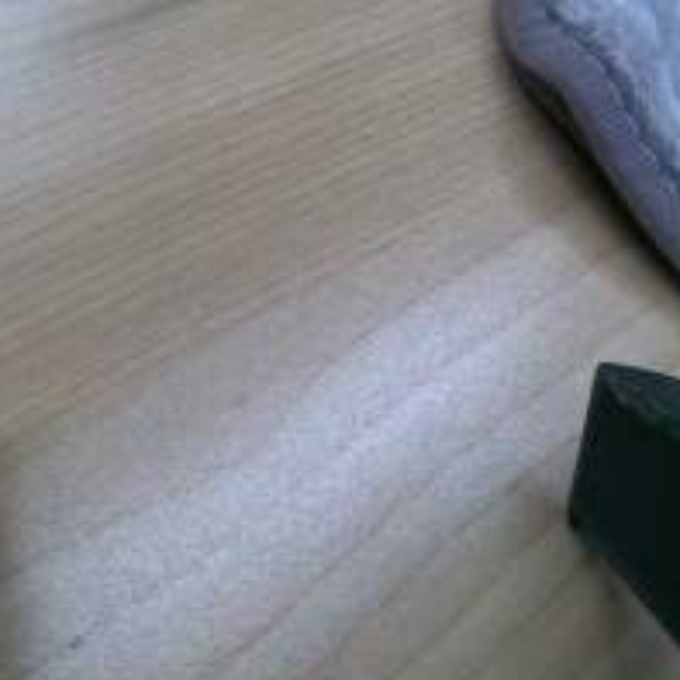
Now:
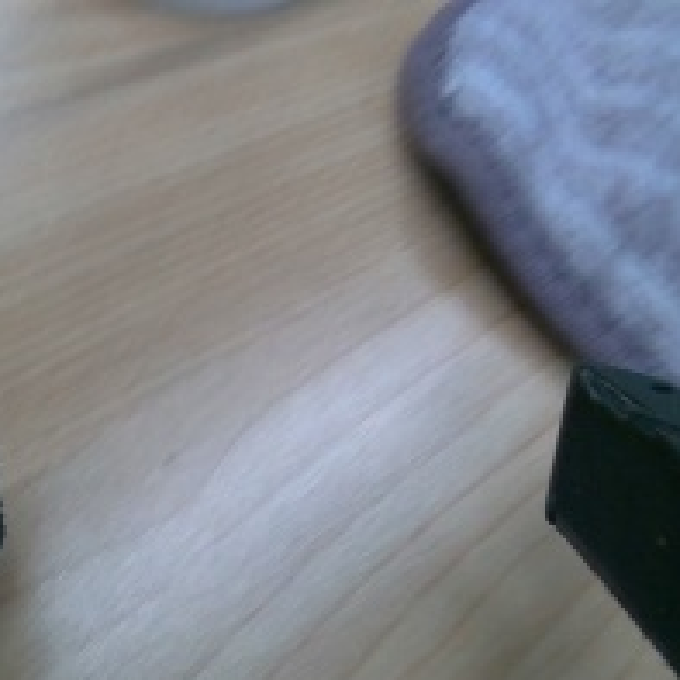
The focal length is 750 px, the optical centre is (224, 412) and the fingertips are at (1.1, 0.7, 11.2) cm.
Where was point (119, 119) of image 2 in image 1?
[187, 38]
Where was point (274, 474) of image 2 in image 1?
[353, 419]
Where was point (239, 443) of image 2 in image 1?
[315, 385]
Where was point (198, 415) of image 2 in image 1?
[270, 354]
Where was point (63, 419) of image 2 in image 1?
[123, 356]
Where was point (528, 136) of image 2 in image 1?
[648, 43]
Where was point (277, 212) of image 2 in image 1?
[361, 135]
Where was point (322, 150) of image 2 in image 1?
[412, 67]
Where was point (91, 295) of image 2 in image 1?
[155, 225]
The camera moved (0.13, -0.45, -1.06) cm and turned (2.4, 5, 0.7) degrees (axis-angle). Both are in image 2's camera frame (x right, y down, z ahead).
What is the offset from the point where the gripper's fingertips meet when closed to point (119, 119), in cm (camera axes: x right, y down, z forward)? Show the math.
In image 1: (187, 38)
Lens distortion: small
With the camera's turn undone = (187, 38) rotated by (-2.4, -5, -0.7) degrees = (118, 74)
Shift in y = 74 - 119 = -45 px
Pixels from centre = 74 - 412 = -338 px
Depth = (focal length * move down - pixels from centre * move ahead) / shift = (750 * (-0.45) - (-338) * (-1.06)) / (-45) = (-337.5 - 358.28) / (-45) = -695.78 / (-45) = 15.5 cm
Right of the camera = (x - centre x) * depth / focal length = (119 - 224) * 15.5 / 750 = -2.2 cm
Down from the camera = (y - centre y) * depth / focal length = (119 - 412) * 15.5 / 750 = -6.1 cm
From the fingertips = (right, down, depth) - fingertips = (-2.2, -6.1, 15.5) - (1.1, 0.7, 11.2) = (-3.3, -6.8, 4.3) cm
Between the fingers? no
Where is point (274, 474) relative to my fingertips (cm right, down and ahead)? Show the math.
In image 1: (353, 419)
Lens distortion: small
With the camera's turn undone = (353, 419) rotated by (-2.4, -5, -0.7) degrees = (287, 449)
Shift in y = 449 - 474 = -25 px
Pixels from centre = 449 - 412 = 37 px
Depth = (focal length * move down - pixels from centre * move ahead) / shift = (750 * (-0.45) - 37 * (-1.06)) / (-25) = (-337.5 - (-39.22)) / (-25) = -298.28 / (-25) = 11.9 cm
Right of the camera = (x - centre x) * depth / focal length = (274 - 224) * 11.9 / 750 = 0.8 cm
Down from the camera = (y - centre y) * depth / focal length = (474 - 412) * 11.9 / 750 = 1.0 cm
From the fingertips = (right, down, depth) - fingertips = (0.8, 1.0, 11.9) - (1.1, 0.7, 11.2) = (-0.3, 0.3, 0.7) cm
Between the fingers? maybe
